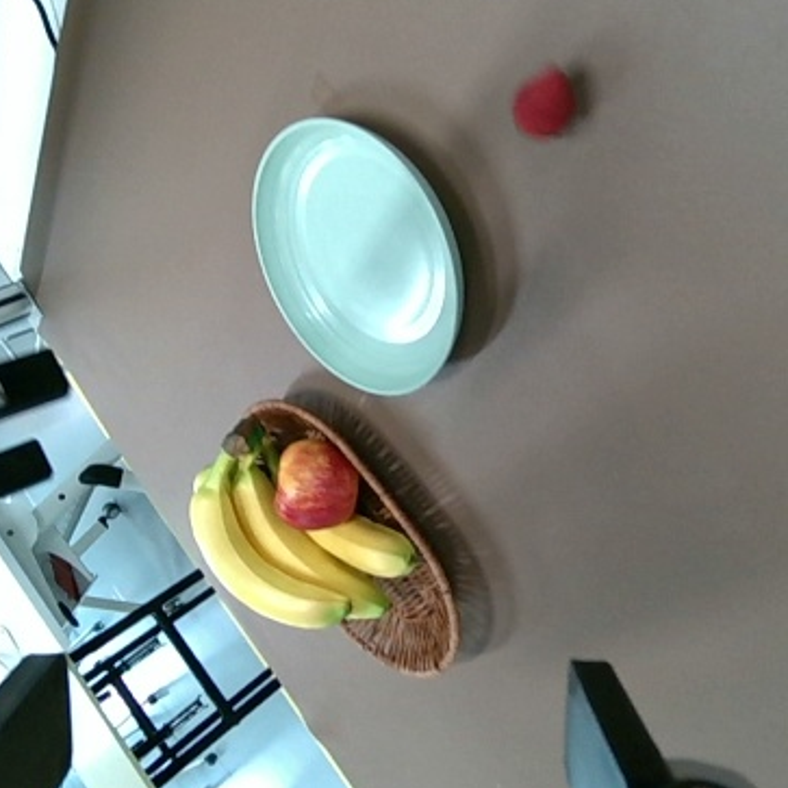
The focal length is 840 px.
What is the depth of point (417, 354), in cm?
57.5
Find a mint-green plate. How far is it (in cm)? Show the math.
Pixel: (354, 237)
Opposite edges: (302, 122), (416, 389)
Apparent size = sqrt((416 - 302)^2 + (389 - 122)^2) = 290 px
Actual size: about 19.5 cm
Depth = focal length * actual size / apparent size = 840 * 19.5 / 290 = 56.5 cm
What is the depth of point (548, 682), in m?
0.652
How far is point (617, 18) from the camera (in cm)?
39.9
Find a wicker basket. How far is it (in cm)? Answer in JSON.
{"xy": [415, 637], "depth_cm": 73.4}
